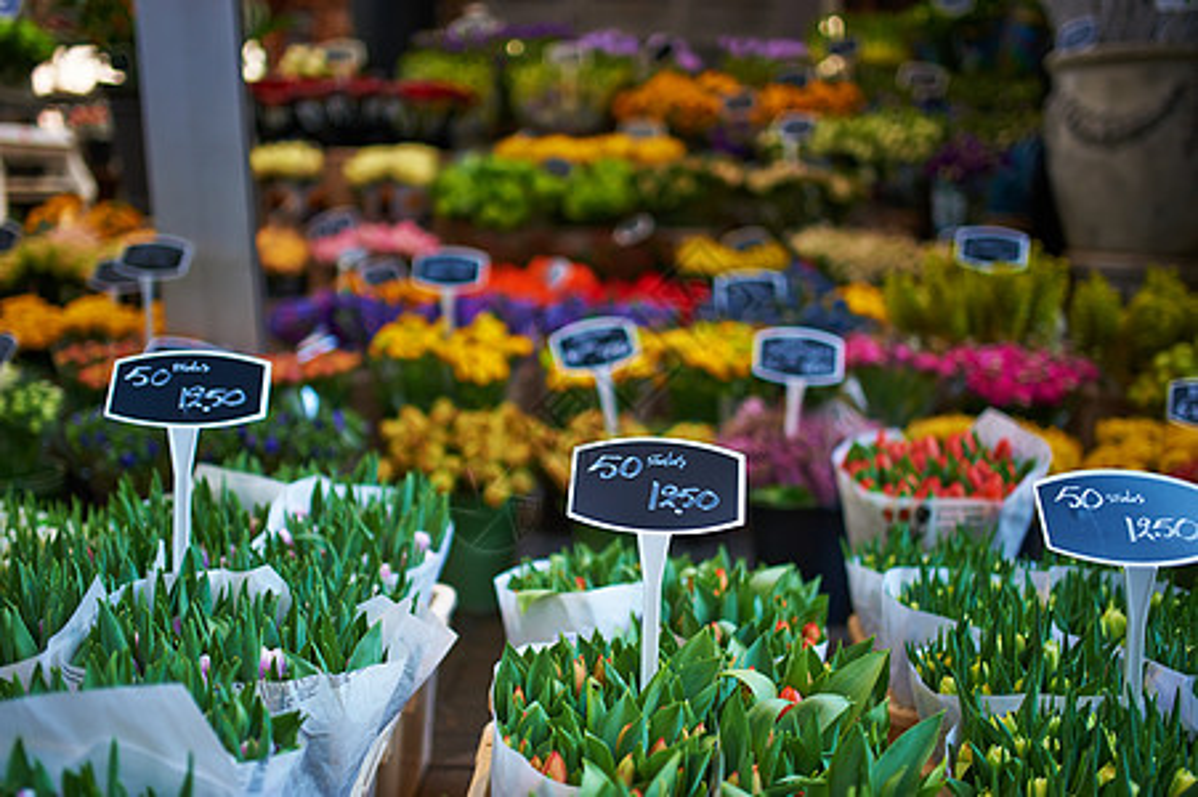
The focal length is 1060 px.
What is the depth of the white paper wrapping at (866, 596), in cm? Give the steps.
Edge pixels: (857, 558), (868, 636)
Actual size ≈ 12.9 cm
Size in pixels = sqrt((868 - 857)^2 + (636 - 558)^2) = 79 px
Distance from the camera = focal length * actual size / size in pixels = 1060 * 12.9 / 79 = 173.1 cm
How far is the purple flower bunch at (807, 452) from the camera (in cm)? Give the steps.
Edge pixels: (720, 429), (869, 429)
Actual size ≈ 34.7 cm
Size in pixels = 869 - 720 = 149 px
Distance from the camera = focal length * actual size / size in pixels = 1060 * 34.7 / 149 = 246.9 cm
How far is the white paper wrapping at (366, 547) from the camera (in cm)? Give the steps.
Edge pixels: (266, 522), (451, 545)
Actual size ≈ 30.7 cm
Size in pixels = sqrt((451 - 266)^2 + (545 - 522)^2) = 186 px
Distance from the camera = focal length * actual size / size in pixels = 1060 * 30.7 / 186 = 175.0 cm
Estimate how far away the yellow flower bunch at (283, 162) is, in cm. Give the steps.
Edge pixels: (249, 159), (325, 159)
Actual size ≈ 34.2 cm
Size in pixels = 325 - 249 = 76 px
Distance from the camera = focal length * actual size / size in pixels = 1060 * 34.2 / 76 = 477.0 cm
